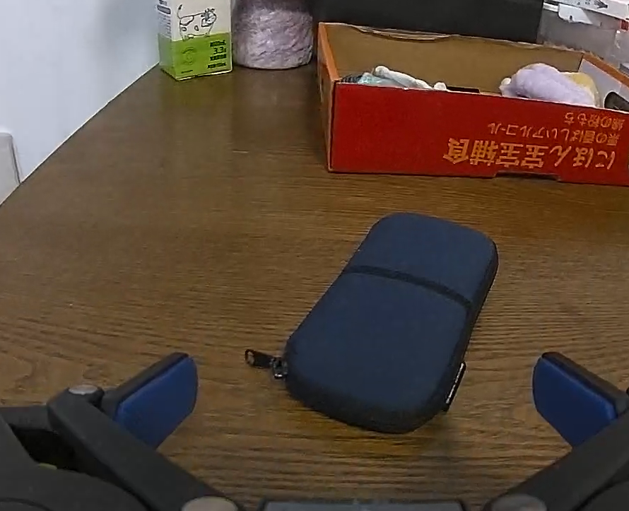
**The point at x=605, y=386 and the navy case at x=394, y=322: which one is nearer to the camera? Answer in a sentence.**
I'd say the point at x=605, y=386.

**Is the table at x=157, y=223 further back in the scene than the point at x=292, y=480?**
yes

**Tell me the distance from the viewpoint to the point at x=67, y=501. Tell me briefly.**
Estimated at 5.9 cm.

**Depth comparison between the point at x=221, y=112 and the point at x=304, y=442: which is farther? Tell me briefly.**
The point at x=221, y=112.

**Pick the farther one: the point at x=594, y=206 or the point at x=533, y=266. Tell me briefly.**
The point at x=594, y=206.

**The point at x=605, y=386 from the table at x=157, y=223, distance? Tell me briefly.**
Around 28.8 cm, point to point.

